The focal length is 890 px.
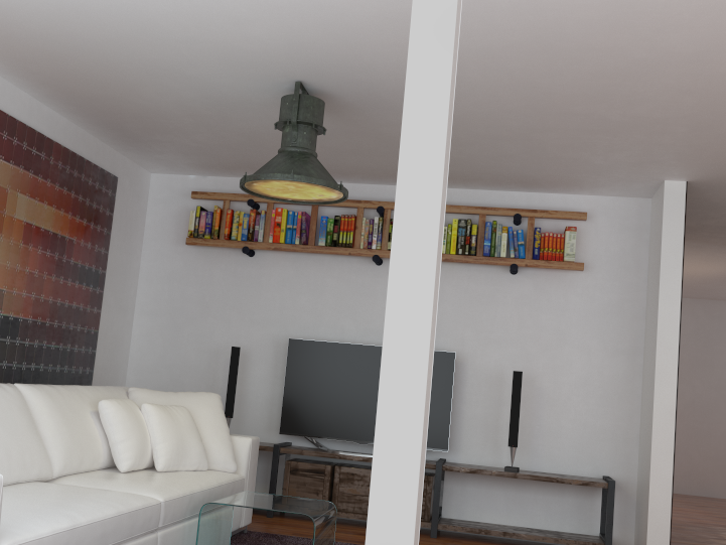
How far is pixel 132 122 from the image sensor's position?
571 centimetres

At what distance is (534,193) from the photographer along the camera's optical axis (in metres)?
6.64

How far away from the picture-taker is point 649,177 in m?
5.94

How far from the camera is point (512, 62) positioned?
163 inches

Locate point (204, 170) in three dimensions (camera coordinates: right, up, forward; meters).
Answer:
(-1.22, 0.79, 6.89)

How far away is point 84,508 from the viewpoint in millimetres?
3410

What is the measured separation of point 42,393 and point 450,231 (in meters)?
3.27

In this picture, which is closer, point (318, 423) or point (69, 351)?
point (69, 351)

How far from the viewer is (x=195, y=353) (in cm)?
688

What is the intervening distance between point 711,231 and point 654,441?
7.99ft

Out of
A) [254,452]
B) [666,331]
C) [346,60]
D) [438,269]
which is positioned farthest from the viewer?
[666,331]

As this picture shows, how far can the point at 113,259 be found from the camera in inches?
259

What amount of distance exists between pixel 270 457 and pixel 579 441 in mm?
2257

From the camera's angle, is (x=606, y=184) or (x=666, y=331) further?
(x=606, y=184)

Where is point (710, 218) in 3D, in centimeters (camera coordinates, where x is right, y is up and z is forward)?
(269, 42, 697)

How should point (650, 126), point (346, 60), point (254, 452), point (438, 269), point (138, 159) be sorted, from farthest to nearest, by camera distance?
1. point (138, 159)
2. point (254, 452)
3. point (650, 126)
4. point (346, 60)
5. point (438, 269)

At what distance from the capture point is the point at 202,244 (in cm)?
684

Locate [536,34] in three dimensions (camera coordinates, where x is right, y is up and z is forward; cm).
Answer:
(73, 101, 381)

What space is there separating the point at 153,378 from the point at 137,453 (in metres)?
2.32

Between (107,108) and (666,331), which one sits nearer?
(107,108)

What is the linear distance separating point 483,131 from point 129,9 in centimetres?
221

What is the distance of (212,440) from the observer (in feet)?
17.0

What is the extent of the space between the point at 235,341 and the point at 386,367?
5.32m
